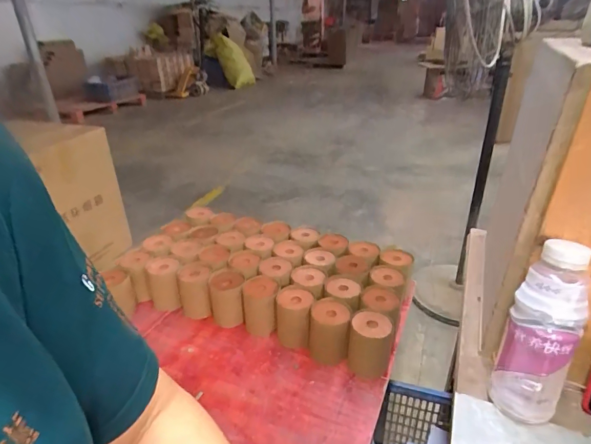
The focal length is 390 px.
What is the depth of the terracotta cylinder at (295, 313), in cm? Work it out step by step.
Opposite edges: (296, 286), (287, 347)
Actual size ~ 13.9 cm
Size in the image = sqrt((296 - 287)**2 + (347 - 286)**2) = 62 px
Depth = focal length * actual size / size in the image = 390 * 13.9 / 62 = 87.4 cm
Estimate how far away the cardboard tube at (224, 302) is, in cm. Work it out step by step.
Opposite edges: (227, 268), (225, 328)
Actual size ~ 14.1 cm
Size in the image = sqrt((227 - 225)**2 + (328 - 268)**2) = 60 px
Depth = focal length * actual size / size in the image = 390 * 14.1 / 60 = 91.7 cm
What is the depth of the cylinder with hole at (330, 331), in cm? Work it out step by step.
Opposite edges: (332, 298), (324, 364)
Actual size ~ 14.3 cm
Size in the image = sqrt((332 - 324)**2 + (364 - 298)**2) = 66 px
Depth = focal length * actual size / size in the image = 390 * 14.3 / 66 = 84.5 cm
